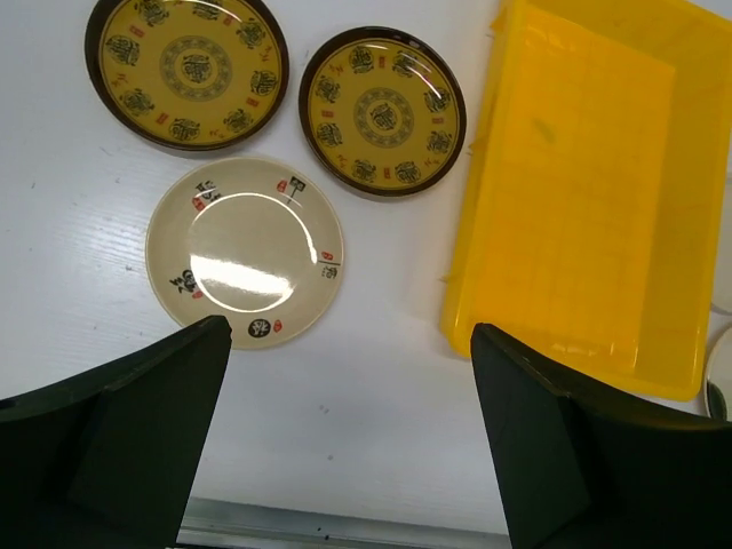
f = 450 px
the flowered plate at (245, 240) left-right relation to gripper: Left.
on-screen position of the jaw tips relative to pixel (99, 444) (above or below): Above.
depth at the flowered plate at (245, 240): 14.4 in.
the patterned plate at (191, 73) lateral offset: Left 5.4 in.
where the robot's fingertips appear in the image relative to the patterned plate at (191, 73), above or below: Below.
